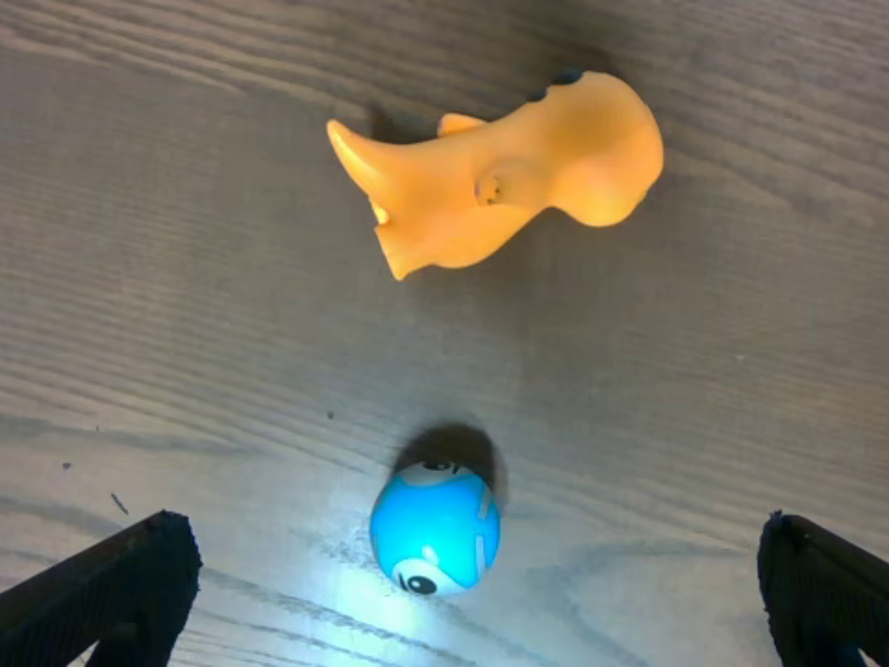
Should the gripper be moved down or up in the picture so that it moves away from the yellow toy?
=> down
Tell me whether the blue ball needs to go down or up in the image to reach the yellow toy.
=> up
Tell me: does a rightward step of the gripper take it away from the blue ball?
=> yes
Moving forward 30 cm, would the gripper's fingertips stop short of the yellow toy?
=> no
